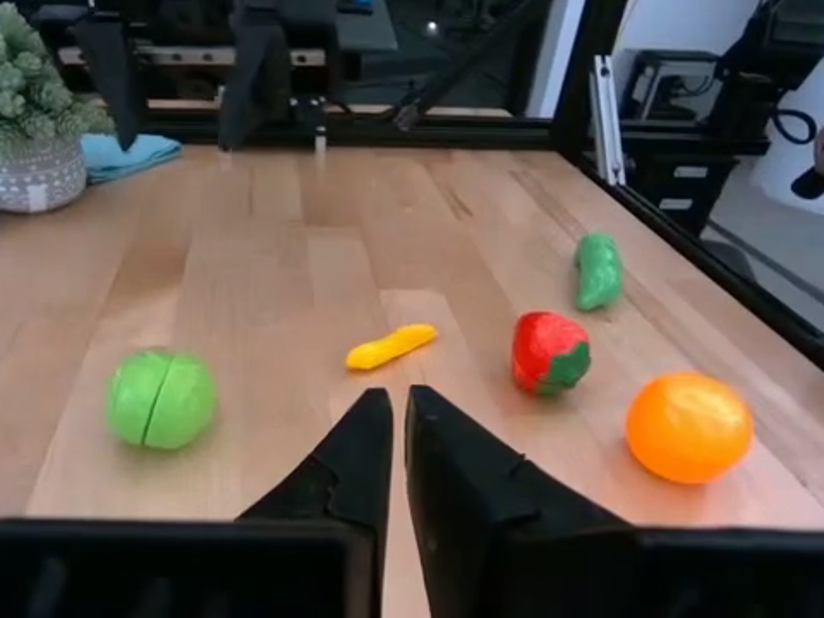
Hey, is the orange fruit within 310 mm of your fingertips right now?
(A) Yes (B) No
A
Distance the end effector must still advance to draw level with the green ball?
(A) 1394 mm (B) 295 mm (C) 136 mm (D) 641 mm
C
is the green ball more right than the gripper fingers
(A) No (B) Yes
A
